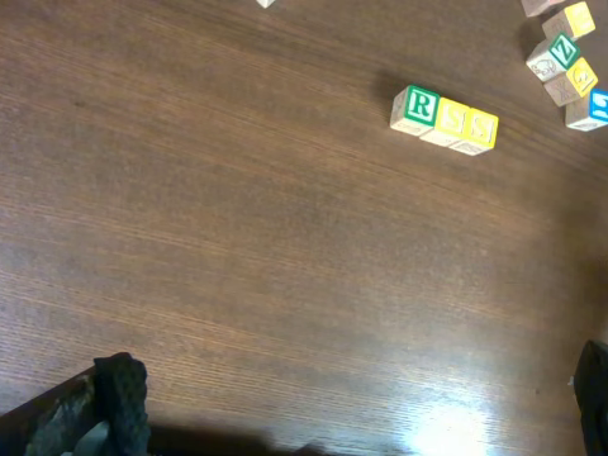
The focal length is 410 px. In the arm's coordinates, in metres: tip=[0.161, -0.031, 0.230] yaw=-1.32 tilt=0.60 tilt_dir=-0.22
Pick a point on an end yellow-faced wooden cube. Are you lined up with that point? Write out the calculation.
End yellow-faced wooden cube: pixel (483, 129)
Going straight down, the gripper lands at: (253, 290)
Gap right in the picture ≈ 0.194 m
Gap up in the picture ≈ 0.141 m
Picture right, in the arm's axes = (cos(yaw), sin(yaw)) = (cos(-1.32), sin(-1.32)) = (0.248, -0.969)
Picture up, in the arm's axes = (-sin(yaw), cos(yaw)) = (0.969, 0.248)
Move = gap right * picture right + gap up * picture up = 0.194 * (0.248, -0.969) + 0.141 * (0.969, 0.248) = (0.185, -0.153) m
Target = tip + move = (0.161, -0.031) + (0.185, -0.153) = (0.346, -0.184) m
Distance to move = sqrt(0.185^2 + (-0.153)^2) = 0.240 m
Lined up (within 0.02 m)? 0.240 >= 0.02, so no
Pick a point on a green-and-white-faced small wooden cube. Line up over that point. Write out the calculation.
Green-and-white-faced small wooden cube: pixel (417, 105)
Going straight down, the gripper lands at: (253, 290)
Gap right in the picture ≈ 0.130 m
Gap up in the picture ≈ 0.156 m
Picture right, in the arm's axes = (cos(yaw), sin(yaw)) = (cos(-1.32), sin(-1.32)) = (0.248, -0.969)
Picture up, in the arm's axes = (-sin(yaw), cos(yaw)) = (0.969, 0.248)
Move = gap right * picture right + gap up * picture up = 0.130 * (0.248, -0.969) + 0.156 * (0.969, 0.248) = (0.183, -0.087) m
Target = tip + move = (0.161, -0.031) + (0.183, -0.087) = (0.344, -0.118) m
Distance to move = sqrt(0.183^2 + (-0.087)^2) = 0.203 m
Lined up already (within 0.02 m)? 0.203 >= 0.02, so no
